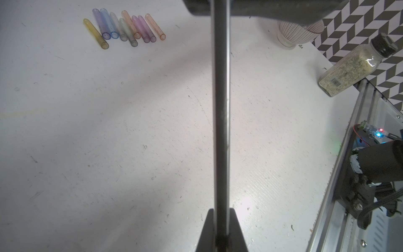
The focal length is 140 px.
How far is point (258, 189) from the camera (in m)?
0.205
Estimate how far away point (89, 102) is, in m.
0.173
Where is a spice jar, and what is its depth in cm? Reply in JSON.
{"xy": [353, 65], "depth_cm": 29.0}
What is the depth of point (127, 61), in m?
0.207
